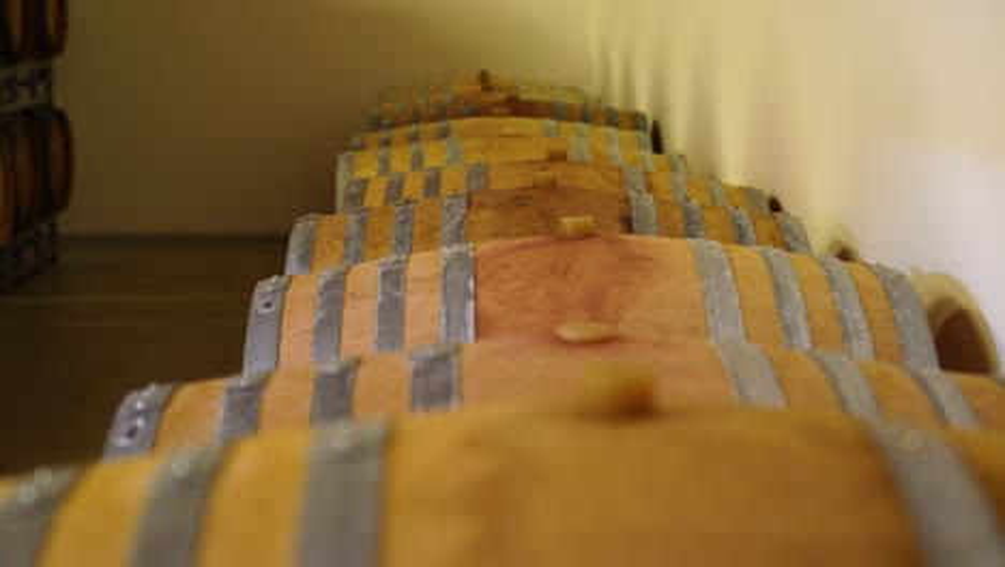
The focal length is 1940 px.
[request] Length of the wooden wine barrel at 593,295?
[reply] 0.93 m
